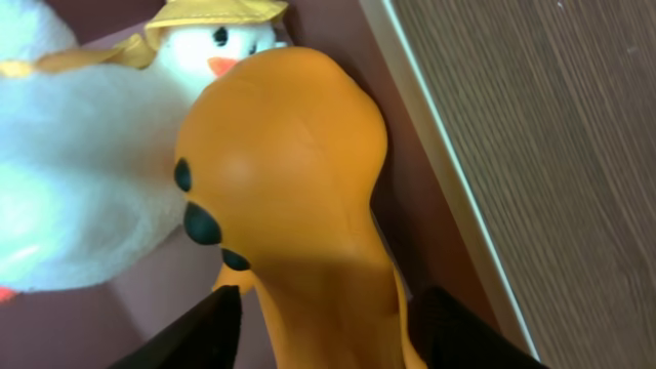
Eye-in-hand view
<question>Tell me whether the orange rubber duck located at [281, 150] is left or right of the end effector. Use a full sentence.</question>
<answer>To center on the orange rubber duck located at [281, 150], the arm must translate left.</answer>
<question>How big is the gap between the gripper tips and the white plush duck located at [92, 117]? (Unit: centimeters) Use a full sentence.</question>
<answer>The white plush duck located at [92, 117] sits 8.4 cm from the gripper's fingertips.</answer>
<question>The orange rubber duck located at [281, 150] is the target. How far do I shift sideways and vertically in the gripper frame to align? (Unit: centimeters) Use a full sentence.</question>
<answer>To center the orange rubber duck located at [281, 150] on the tool axis, the gripper moves 1.2 cm left and 4.1 cm up.</answer>
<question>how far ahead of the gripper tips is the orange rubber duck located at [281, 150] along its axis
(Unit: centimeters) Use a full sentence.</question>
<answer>For the fingertips to be even with the orange rubber duck located at [281, 150], the arm must advance 1.6 cm.</answer>
